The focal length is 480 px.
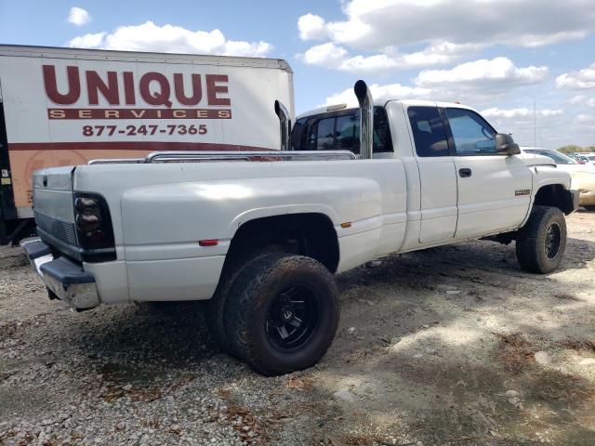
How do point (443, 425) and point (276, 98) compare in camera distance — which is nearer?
point (443, 425)

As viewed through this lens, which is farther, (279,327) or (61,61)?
(61,61)

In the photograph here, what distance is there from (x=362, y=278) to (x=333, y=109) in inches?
78.1

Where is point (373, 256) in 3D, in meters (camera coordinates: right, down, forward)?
(0.63, 0.28, 4.00)

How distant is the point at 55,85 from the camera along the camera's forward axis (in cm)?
694

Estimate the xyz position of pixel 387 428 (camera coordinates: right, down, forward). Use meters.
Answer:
(0.48, 1.11, 2.60)

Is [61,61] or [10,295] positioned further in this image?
[61,61]

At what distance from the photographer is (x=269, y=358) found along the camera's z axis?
10.1ft

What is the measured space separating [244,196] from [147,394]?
1.36 m

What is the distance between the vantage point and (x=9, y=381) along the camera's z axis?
320 cm

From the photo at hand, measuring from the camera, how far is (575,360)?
3.36m

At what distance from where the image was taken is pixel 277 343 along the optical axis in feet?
10.7

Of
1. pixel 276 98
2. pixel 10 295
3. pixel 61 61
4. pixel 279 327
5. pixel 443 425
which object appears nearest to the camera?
pixel 443 425

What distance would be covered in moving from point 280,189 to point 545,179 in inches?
148

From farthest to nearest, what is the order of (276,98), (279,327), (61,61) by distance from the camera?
(276,98)
(61,61)
(279,327)

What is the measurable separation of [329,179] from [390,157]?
1.00 meters

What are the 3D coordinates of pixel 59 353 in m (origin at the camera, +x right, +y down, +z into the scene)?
(-1.80, 0.98, 3.65)

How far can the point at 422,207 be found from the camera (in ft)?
13.9

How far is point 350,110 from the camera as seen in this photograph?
4719mm

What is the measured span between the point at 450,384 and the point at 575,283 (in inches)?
118

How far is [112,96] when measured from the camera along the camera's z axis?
23.7 feet

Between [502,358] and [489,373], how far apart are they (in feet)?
0.96

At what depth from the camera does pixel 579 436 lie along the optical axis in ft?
8.21
